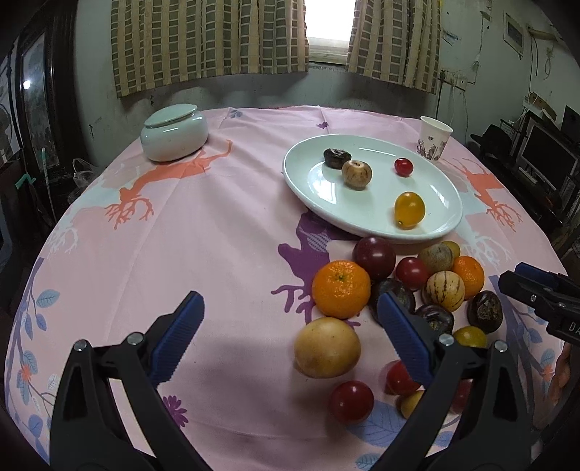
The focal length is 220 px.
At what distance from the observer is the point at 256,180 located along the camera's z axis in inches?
11.88

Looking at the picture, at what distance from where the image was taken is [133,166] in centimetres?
33.8

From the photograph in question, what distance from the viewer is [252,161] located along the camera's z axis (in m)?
0.338

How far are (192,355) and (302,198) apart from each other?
6.99 inches

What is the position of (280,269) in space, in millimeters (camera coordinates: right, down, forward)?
(-9, 37, 202)

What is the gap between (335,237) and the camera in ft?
0.741

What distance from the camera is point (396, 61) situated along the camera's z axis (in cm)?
63.6

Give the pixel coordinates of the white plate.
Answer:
(450, 221)

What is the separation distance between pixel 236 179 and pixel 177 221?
105 millimetres

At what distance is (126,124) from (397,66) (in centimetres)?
133.6

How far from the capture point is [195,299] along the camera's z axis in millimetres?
98

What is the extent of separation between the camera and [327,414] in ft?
0.373

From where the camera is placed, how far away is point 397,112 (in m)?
0.940

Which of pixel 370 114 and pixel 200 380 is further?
pixel 370 114

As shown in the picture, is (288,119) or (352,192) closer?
(352,192)

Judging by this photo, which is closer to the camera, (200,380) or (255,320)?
(200,380)

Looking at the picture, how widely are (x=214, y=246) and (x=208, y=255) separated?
0.012 meters

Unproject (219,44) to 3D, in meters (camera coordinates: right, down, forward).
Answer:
(-0.272, -0.718, 0.608)
